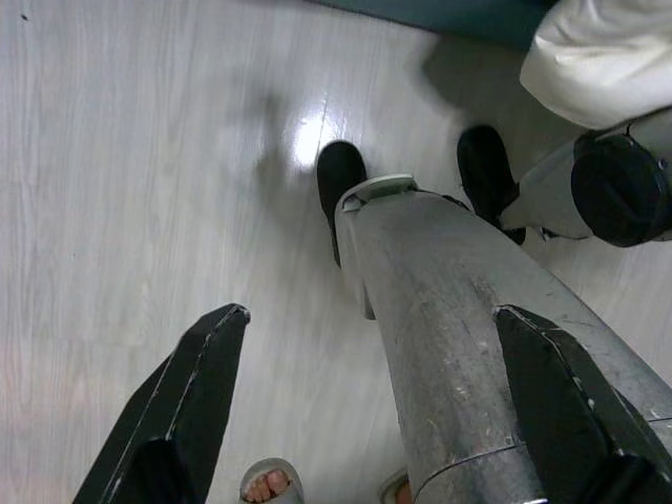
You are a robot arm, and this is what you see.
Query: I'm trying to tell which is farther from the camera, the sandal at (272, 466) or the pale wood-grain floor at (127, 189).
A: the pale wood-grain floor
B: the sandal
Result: B
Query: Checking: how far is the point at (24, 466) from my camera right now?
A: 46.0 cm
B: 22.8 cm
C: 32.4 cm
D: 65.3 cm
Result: D
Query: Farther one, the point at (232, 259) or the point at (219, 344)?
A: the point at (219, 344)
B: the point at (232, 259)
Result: B
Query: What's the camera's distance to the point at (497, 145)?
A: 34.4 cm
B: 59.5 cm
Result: B
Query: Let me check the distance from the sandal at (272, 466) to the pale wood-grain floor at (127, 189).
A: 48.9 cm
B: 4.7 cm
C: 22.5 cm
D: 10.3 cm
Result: A
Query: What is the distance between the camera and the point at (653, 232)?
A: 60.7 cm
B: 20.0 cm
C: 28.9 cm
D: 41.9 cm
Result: C
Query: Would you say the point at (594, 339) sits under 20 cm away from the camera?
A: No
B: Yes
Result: B
